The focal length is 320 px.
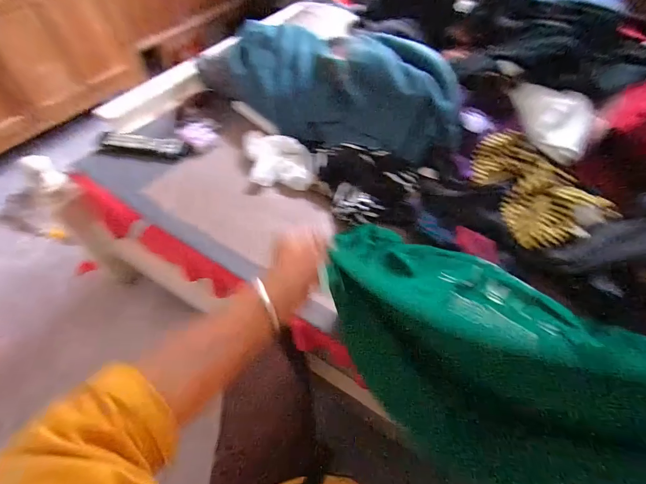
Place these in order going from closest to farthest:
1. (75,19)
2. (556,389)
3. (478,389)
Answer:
(556,389)
(478,389)
(75,19)

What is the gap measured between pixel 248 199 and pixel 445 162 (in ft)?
1.418

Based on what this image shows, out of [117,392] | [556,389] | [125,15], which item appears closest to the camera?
[117,392]

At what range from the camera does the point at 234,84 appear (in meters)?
0.801

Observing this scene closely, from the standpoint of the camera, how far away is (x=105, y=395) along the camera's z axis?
0.757 feet

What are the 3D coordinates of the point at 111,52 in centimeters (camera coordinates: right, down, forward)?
(-85.9, -77.1, 128.9)

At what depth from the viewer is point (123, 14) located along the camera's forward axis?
4.189 feet

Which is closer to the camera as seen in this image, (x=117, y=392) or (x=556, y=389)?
(x=117, y=392)

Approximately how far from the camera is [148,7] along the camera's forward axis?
1.361 metres

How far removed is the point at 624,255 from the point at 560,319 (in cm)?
16.6

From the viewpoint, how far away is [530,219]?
629 mm

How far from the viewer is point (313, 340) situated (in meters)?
0.566

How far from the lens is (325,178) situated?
70.7 cm

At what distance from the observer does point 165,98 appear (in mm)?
849

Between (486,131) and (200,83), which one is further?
(200,83)

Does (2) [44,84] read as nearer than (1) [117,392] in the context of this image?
No

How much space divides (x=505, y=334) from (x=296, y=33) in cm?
75.7

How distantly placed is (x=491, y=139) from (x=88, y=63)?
1465 millimetres

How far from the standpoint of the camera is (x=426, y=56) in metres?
0.658

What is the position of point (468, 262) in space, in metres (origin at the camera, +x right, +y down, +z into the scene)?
(0.263, 0.038, 0.573)

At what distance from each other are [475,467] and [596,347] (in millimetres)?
275

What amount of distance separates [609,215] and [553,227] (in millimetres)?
114

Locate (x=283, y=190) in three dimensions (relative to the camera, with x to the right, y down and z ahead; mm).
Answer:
(-89, -115, 709)
